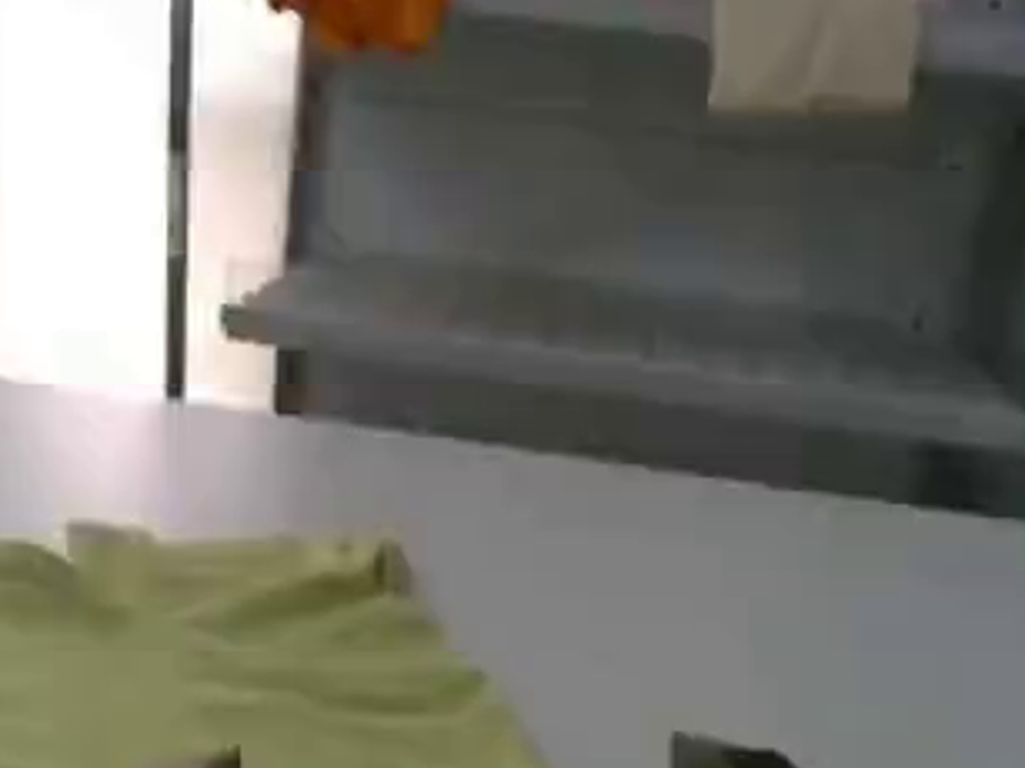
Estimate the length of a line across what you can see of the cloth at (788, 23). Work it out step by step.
Real size ≈ 19.4 cm
Endpoints: (714, 22), (921, 26)
Size in pixels = √((921 − 714)² + (26 − 22)²) = 207 px
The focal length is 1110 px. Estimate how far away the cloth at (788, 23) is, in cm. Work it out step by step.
Distance = focal length × real size ÷ size in pixels = 1110 × 19.4 ÷ 207 = 104.0 cm
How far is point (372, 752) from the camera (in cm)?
37.3
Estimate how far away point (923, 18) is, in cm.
104.8
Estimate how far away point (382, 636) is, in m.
0.446
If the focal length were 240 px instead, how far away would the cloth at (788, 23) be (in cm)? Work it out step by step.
Distance = focal length × real size ÷ size in pixels = 240 × 19.4 ÷ 207 = 22.5 cm
